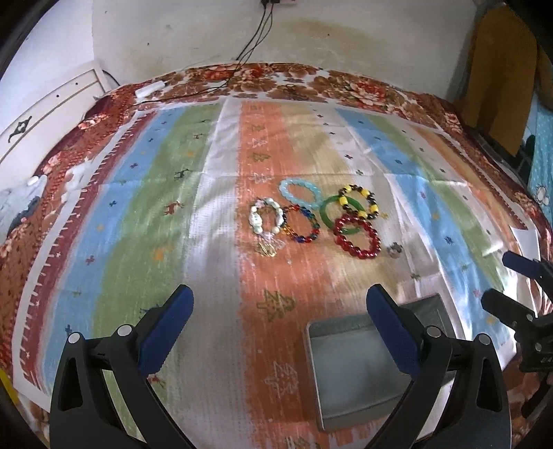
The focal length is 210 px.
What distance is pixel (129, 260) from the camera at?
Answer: Approx. 22.7 cm.
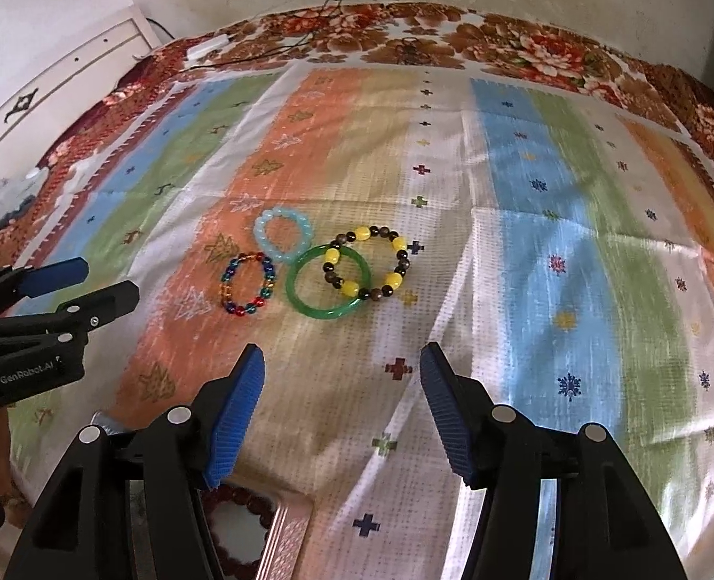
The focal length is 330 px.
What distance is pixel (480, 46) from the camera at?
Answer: Approx. 57.9 cm.
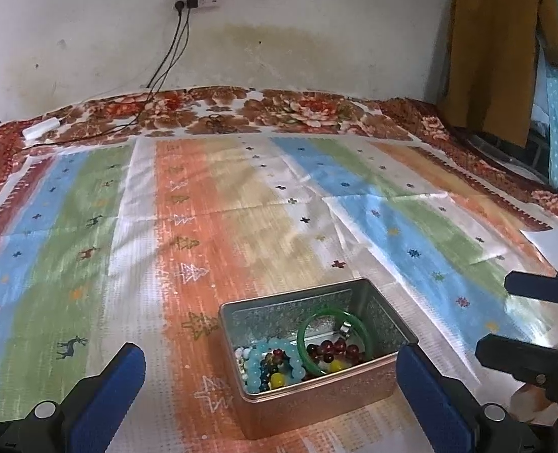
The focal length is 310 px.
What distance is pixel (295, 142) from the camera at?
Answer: Approx. 86.7 cm.
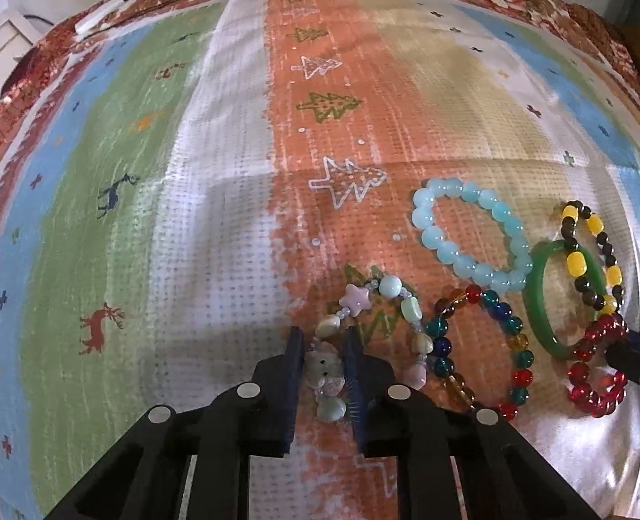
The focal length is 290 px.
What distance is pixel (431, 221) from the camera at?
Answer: Approx. 13.9 cm.
